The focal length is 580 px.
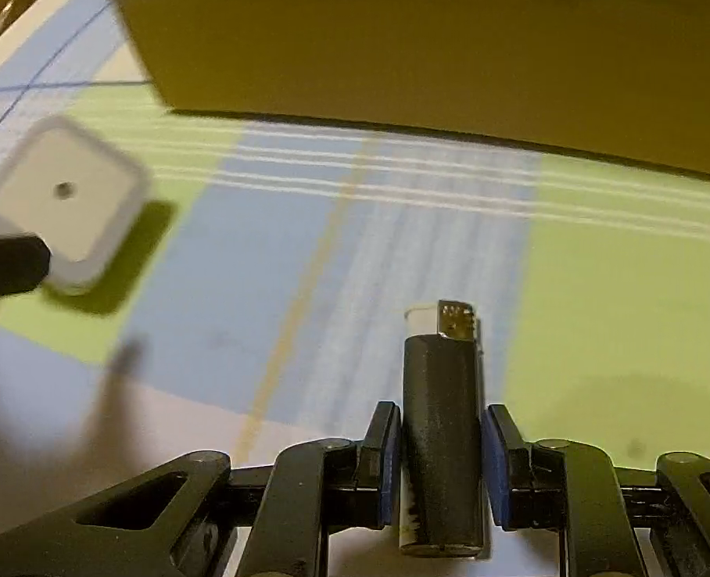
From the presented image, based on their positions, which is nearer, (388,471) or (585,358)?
(388,471)

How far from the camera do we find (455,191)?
228mm

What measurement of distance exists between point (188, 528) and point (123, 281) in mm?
182

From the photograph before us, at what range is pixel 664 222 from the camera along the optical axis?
0.199 metres

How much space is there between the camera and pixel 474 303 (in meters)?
0.196

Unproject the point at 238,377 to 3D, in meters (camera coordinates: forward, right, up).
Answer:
(0.197, -0.040, -0.030)

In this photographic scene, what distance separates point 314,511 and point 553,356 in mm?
123

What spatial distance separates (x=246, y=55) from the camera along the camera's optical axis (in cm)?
24.5

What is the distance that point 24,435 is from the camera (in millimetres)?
198

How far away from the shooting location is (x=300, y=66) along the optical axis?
240 mm

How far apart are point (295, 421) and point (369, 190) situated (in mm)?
102

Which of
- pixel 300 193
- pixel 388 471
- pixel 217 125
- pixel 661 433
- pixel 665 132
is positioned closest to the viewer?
pixel 388 471

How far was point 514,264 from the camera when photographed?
7.97 inches

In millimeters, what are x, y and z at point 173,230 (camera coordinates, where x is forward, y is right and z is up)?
(246, -79, 25)

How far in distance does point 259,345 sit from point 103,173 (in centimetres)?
10.3

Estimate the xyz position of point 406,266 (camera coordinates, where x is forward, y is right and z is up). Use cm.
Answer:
(21.1, 1.9, 0.8)

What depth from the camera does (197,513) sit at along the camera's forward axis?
0.076m

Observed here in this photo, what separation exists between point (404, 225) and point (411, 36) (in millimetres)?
73

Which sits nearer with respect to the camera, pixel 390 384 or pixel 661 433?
pixel 661 433

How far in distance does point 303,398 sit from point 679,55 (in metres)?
0.173

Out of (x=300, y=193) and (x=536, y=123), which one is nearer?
(x=536, y=123)

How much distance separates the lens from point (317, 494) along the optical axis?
8.1 cm

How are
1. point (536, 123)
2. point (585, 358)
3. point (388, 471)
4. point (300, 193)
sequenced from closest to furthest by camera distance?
1. point (388, 471)
2. point (585, 358)
3. point (536, 123)
4. point (300, 193)
